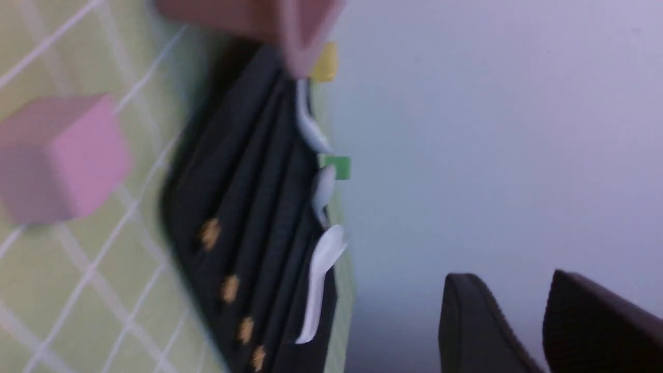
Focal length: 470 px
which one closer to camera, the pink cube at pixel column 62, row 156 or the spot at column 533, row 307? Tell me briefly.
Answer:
Should be the pink cube at pixel column 62, row 156.
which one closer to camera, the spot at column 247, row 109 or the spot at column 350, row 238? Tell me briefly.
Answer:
Should be the spot at column 247, row 109.
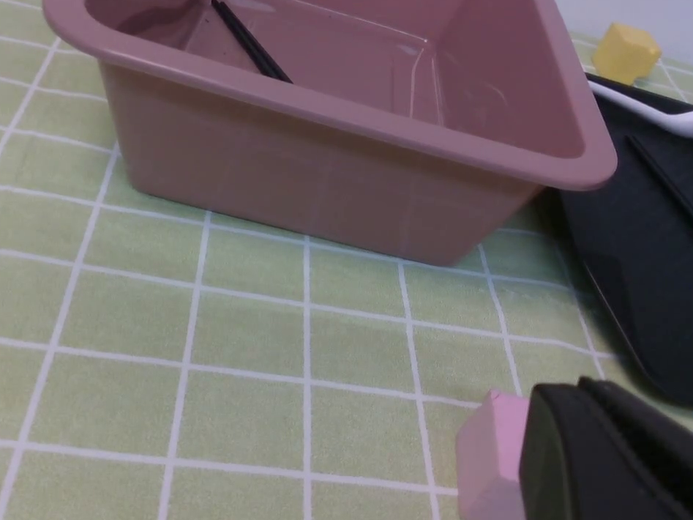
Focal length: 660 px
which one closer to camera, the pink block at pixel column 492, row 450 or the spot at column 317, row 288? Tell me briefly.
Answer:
Should be the pink block at pixel column 492, row 450.
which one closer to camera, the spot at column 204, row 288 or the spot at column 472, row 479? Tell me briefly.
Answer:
Should be the spot at column 472, row 479.
